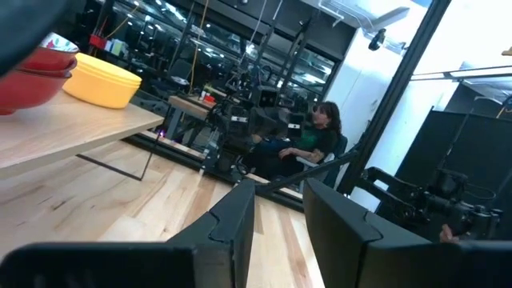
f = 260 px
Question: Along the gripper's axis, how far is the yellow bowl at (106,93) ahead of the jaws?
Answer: 31.1 centimetres

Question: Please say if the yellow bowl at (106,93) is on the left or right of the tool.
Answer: left

